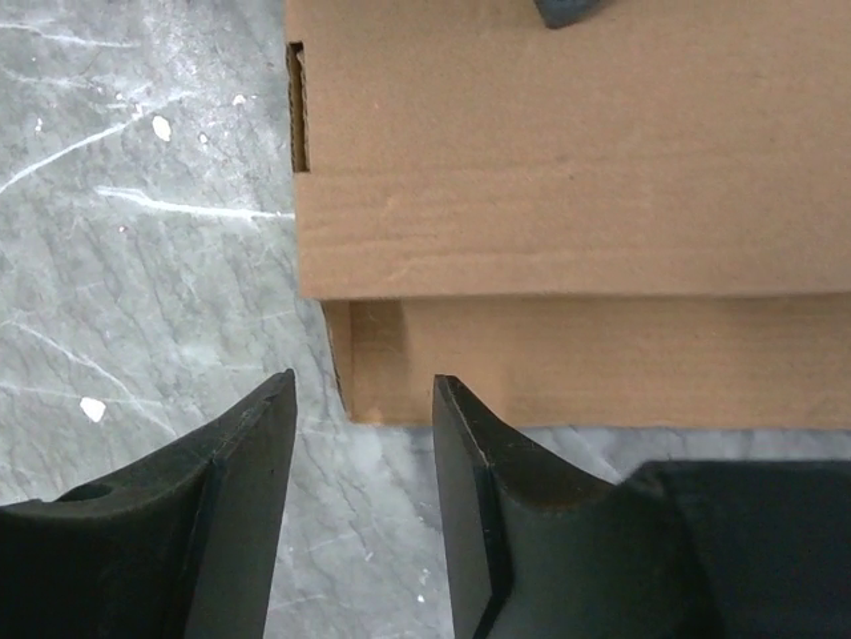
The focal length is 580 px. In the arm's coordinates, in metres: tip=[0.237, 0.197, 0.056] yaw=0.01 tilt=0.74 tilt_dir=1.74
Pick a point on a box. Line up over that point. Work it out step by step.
Box: at (621, 212)
Where the gripper would land: (390, 353)
Error right in the image ≈ 0.059 m
Error up in the image ≈ 0.043 m
Image right, in the arm's axes = (cos(yaw), sin(yaw)) = (cos(0.01), sin(0.01)) = (1.000, 0.010)
Image up, in the arm's axes = (-sin(yaw), cos(yaw)) = (-0.010, 1.000)
Move = error right × image right + error up × image up = 0.059 × (1.000, 0.010) + 0.043 × (-0.010, 1.000) = (0.059, 0.044) m
Goal = tip + move = (0.237, 0.197) + (0.059, 0.044) = (0.296, 0.241) m
Distance to move = √(0.059² + 0.044²) = 0.074 m
Lined up before the move (within 0.02 m)? 0.074 ≥ 0.02, so no
